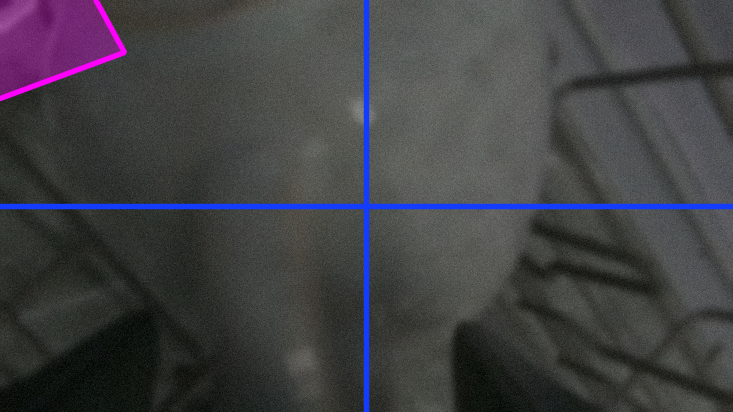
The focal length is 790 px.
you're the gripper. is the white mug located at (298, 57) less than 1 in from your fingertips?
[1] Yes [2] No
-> [2]
